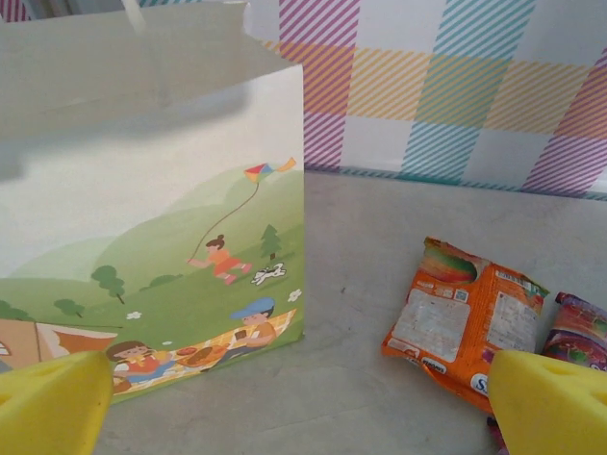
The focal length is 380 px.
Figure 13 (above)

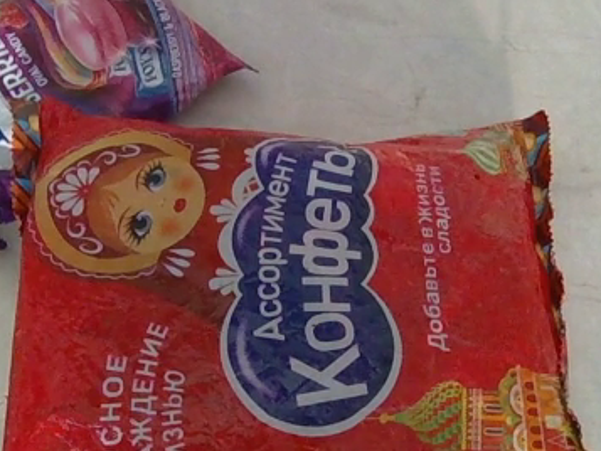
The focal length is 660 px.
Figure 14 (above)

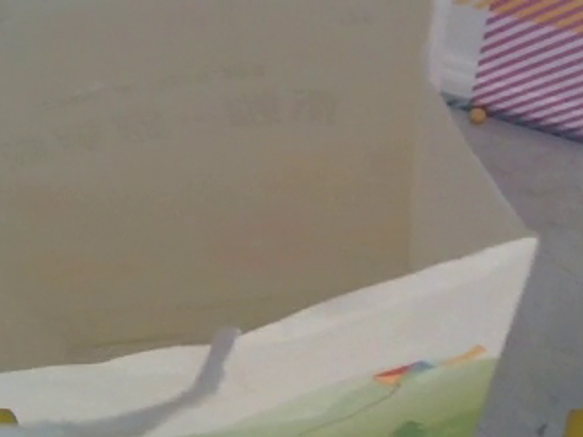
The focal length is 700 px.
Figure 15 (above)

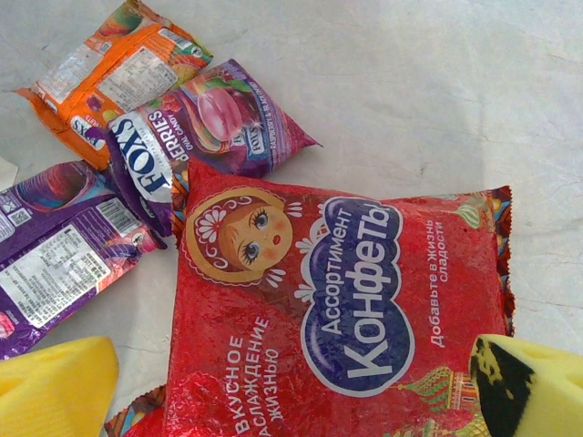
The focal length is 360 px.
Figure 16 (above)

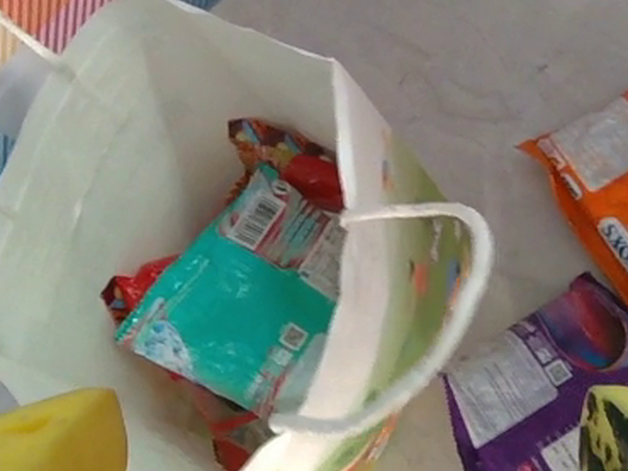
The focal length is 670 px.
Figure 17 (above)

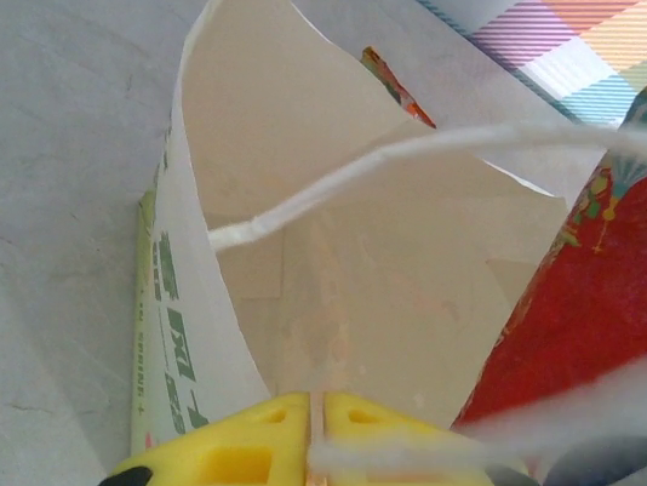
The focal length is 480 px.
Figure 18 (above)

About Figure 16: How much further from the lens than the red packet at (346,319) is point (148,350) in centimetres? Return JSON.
{"estimate_cm": 6.6}
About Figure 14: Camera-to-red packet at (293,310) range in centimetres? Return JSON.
{"estimate_cm": 23.6}
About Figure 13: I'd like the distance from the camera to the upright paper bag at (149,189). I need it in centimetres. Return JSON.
{"estimate_cm": 17.8}
